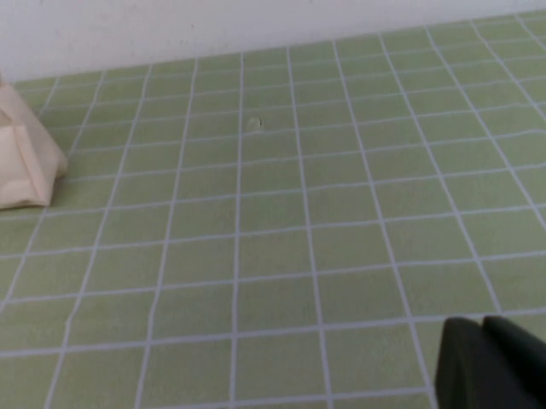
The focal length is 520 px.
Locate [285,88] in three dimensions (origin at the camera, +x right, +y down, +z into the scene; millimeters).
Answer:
(13, -120, 487)

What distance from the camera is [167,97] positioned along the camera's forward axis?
1.621 feet

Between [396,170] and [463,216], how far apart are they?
0.064m

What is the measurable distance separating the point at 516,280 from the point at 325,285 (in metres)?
0.109

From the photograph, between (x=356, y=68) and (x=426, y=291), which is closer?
(x=426, y=291)

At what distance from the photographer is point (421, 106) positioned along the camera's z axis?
44.2cm

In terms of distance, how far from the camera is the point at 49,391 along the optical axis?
0.276 m

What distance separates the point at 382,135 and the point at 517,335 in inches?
12.91

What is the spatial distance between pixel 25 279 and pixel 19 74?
0.306 m

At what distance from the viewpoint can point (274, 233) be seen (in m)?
0.347

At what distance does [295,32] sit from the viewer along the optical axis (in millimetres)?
550

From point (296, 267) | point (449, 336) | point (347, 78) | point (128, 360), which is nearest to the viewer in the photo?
point (449, 336)

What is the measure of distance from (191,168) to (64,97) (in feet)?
0.626

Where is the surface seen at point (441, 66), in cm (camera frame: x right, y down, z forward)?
(15.9, -14.0, 48.8)

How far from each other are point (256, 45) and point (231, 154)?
0.191m

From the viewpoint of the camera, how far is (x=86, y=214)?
0.380m

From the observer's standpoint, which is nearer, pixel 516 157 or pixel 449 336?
pixel 449 336

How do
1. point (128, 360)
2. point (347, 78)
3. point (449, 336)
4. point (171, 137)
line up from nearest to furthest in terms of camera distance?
point (449, 336), point (128, 360), point (171, 137), point (347, 78)

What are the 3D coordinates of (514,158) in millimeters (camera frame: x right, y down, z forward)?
(176, -41, 380)

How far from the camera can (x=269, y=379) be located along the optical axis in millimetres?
269

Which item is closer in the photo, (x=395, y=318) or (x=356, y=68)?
(x=395, y=318)

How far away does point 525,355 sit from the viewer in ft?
0.313

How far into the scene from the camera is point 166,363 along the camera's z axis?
28.2cm
